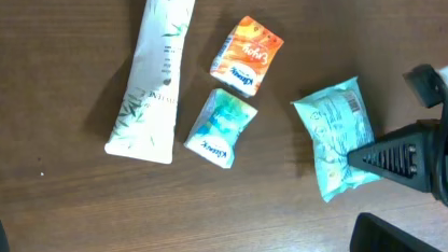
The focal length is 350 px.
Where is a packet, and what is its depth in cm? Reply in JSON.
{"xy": [333, 112], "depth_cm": 39.1}
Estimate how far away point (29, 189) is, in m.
0.354
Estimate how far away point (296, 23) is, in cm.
42.9
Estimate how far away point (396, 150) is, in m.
0.363
